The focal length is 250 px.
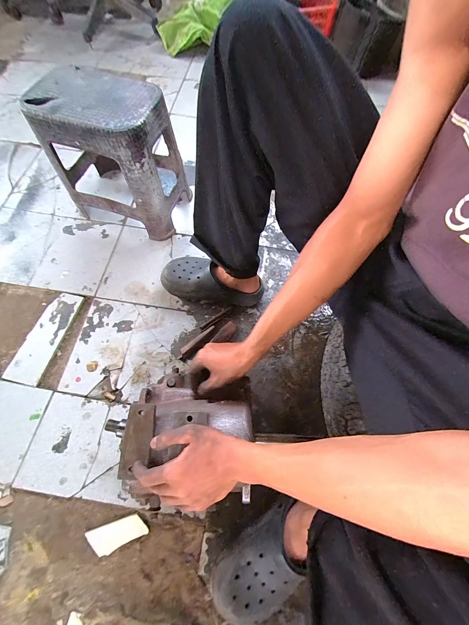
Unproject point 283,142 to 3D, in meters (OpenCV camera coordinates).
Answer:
(0.076, -0.262, 0.387)

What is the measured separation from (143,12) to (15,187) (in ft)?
3.594

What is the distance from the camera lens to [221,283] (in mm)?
631

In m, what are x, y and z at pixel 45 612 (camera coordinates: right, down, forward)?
(-0.347, 0.553, 0.462)

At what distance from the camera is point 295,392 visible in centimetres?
61.3

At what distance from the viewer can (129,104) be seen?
1.751 feet

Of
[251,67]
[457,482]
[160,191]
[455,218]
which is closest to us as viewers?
[457,482]

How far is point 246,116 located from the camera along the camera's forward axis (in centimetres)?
34.8

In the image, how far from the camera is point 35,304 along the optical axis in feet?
2.240

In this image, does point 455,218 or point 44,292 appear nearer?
point 455,218

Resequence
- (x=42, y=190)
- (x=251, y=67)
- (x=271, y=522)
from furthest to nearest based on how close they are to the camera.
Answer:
(x=42, y=190), (x=271, y=522), (x=251, y=67)

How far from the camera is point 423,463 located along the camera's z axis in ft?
0.593

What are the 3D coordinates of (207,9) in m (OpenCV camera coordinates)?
(-0.120, -1.350, 1.117)

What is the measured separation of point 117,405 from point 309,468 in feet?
1.643

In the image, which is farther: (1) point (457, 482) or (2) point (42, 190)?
(2) point (42, 190)

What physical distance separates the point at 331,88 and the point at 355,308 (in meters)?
0.314

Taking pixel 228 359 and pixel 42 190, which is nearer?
pixel 228 359

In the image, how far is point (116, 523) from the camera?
503mm

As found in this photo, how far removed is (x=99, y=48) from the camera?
1.075 meters

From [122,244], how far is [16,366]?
0.411 metres

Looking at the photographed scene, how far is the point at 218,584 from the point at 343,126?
30.12 inches

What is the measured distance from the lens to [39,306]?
2.240 feet

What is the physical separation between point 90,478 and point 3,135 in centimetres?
120.2
